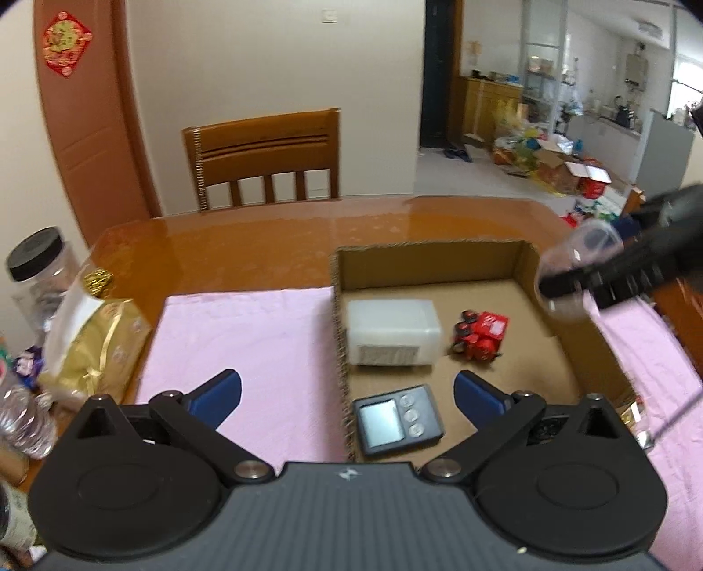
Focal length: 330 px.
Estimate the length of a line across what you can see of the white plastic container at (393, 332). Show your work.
Physical size ≈ 6.4 cm
Edge pixels: (394, 298), (394, 366)
Size in the image = 366 - 298 = 68 px
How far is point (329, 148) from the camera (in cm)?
73.8
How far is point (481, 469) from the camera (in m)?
0.060
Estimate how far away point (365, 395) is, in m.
0.277
